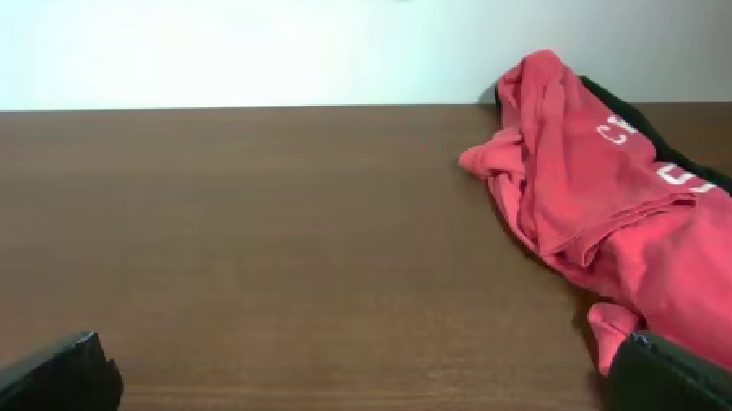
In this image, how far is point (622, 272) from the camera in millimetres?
316

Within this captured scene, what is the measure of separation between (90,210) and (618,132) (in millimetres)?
462

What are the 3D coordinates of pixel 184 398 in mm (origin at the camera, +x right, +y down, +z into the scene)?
(-99, 105, 280)

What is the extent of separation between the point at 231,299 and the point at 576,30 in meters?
0.465

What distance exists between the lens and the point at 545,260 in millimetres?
381

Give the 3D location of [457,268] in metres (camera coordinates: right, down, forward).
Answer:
(0.065, 0.046, 0.376)

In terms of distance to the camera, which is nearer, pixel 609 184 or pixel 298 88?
pixel 609 184

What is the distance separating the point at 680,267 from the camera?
291 millimetres

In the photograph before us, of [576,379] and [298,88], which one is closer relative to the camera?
[576,379]

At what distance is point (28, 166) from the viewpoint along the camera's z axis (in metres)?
0.490

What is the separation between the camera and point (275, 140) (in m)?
0.538

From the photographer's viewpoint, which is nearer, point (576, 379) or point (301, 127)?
point (576, 379)

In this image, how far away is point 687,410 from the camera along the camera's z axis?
7.6cm

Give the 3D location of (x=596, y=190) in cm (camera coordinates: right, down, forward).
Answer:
(16.9, -1.0, 39.1)

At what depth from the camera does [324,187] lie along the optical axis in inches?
18.30

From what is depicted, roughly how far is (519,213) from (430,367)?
0.165 meters

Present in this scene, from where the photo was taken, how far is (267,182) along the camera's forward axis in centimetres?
47.1

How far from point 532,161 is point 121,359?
0.344 meters

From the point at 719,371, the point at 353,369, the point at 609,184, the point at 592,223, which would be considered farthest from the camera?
the point at 609,184

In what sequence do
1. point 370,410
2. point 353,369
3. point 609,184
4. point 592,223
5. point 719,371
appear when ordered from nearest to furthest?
1. point 719,371
2. point 370,410
3. point 353,369
4. point 592,223
5. point 609,184

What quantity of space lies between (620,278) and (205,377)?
25.1 cm

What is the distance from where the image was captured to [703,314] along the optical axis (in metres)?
0.264

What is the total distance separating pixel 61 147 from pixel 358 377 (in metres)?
0.407
